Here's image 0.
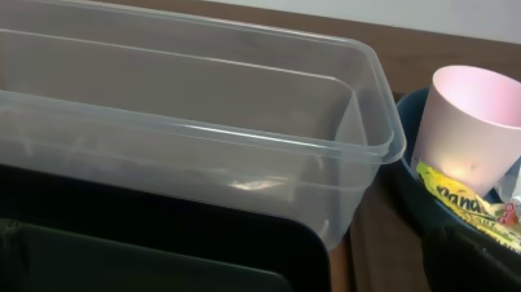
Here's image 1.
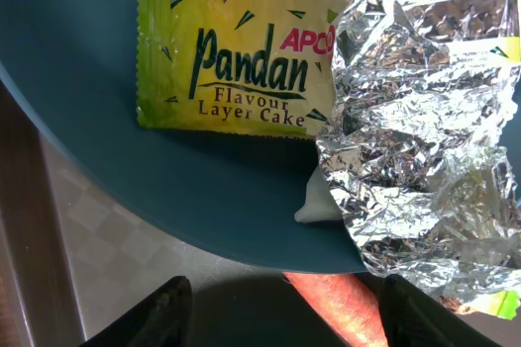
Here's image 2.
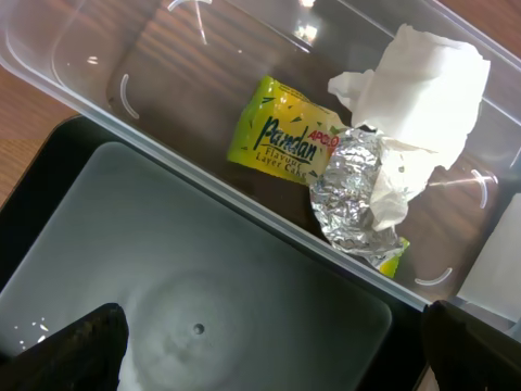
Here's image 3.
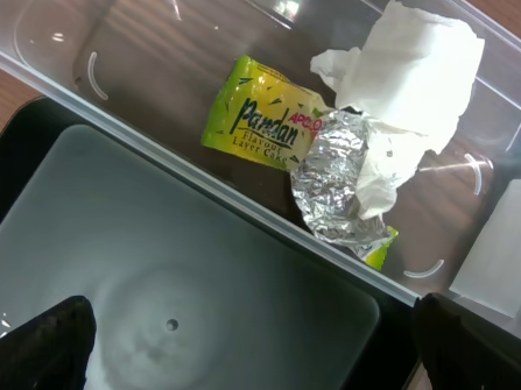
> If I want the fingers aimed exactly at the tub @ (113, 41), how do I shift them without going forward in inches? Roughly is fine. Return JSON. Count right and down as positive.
{"right_in": -4, "down_in": -2}
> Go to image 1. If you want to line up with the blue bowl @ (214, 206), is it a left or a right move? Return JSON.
{"estimate": "left"}
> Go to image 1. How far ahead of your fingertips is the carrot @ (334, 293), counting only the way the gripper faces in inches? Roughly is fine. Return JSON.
{"estimate_in": 1}
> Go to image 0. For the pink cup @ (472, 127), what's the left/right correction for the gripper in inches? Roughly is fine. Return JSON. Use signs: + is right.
{"right_in": 6}
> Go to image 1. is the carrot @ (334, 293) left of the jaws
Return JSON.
{"estimate": false}
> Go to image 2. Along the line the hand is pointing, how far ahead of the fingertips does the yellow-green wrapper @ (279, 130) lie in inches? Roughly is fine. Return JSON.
{"estimate_in": 6}
